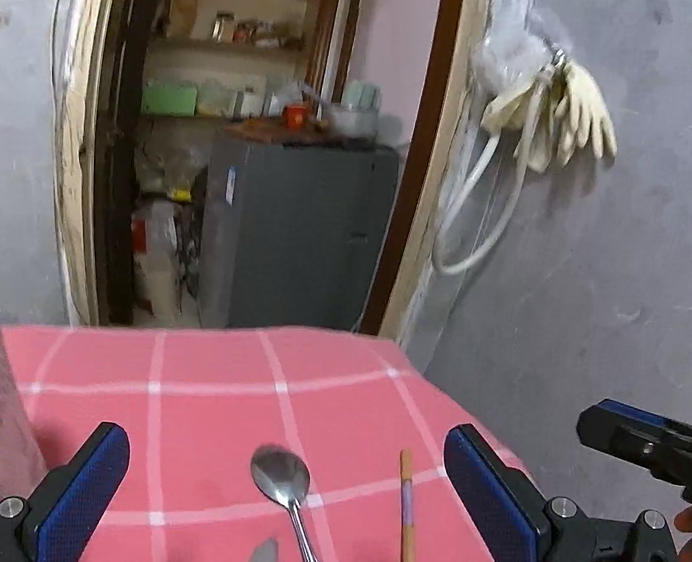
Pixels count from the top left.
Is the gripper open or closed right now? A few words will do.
It's open.
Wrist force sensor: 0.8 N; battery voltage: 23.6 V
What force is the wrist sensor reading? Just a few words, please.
0.8 N
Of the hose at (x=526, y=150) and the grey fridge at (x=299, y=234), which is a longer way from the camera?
The grey fridge
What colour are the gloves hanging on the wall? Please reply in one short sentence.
The gloves are a pale cream colour.
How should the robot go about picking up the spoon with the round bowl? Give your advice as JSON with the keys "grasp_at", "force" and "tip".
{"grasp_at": "the handle", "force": "gentle but firm", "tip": "Close the fingers across the narrow handle and avoid dragging the cloth underneath."}
